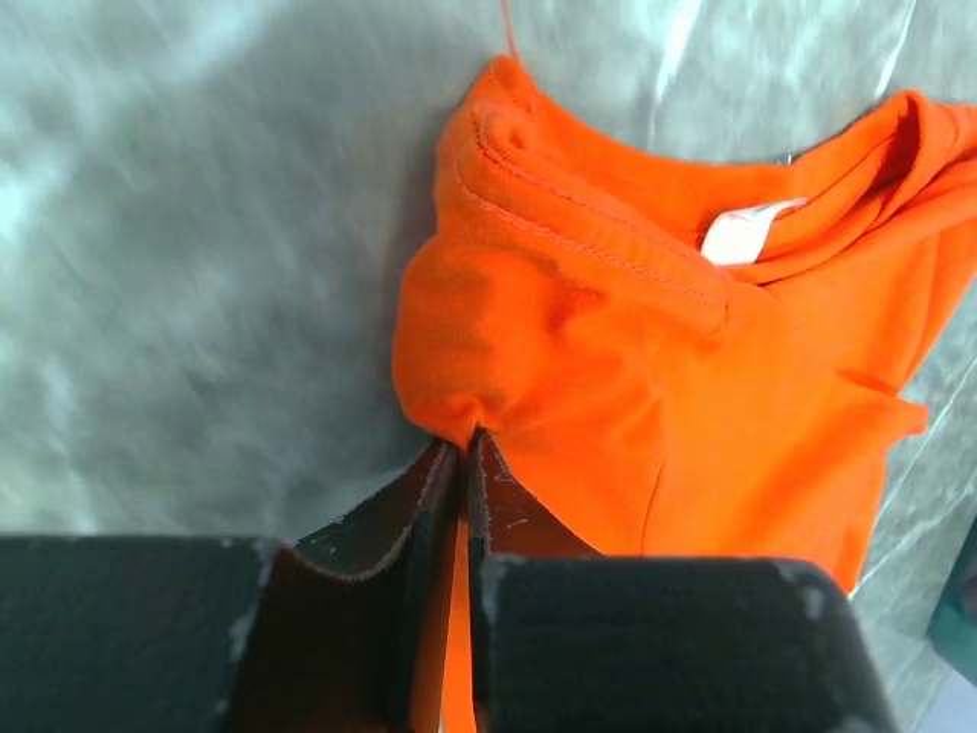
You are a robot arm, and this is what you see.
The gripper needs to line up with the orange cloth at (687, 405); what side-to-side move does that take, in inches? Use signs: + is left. -2.8
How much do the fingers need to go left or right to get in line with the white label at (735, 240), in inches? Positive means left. -3.1
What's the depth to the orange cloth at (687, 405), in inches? 7.5
